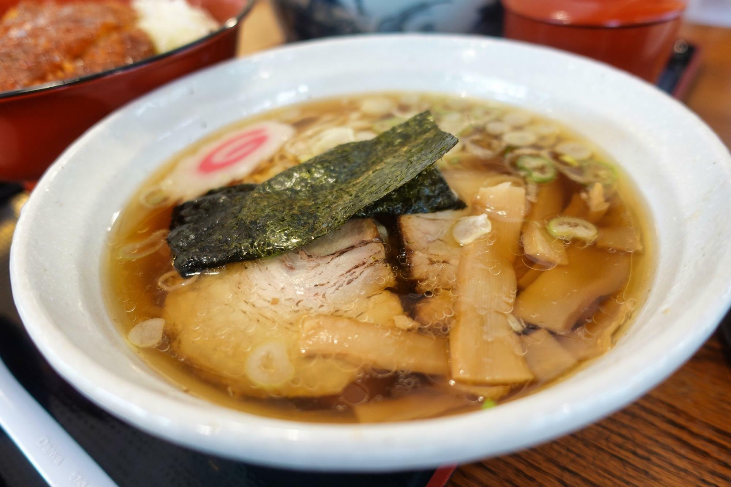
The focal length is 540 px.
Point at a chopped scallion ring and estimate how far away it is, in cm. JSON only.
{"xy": [572, 229], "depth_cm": 17.5}
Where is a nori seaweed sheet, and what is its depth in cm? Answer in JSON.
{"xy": [303, 197], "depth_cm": 16.6}
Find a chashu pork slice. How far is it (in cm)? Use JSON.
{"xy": [274, 311], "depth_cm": 15.4}
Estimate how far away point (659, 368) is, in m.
0.11
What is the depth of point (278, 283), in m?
0.16
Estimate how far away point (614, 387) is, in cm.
10.6
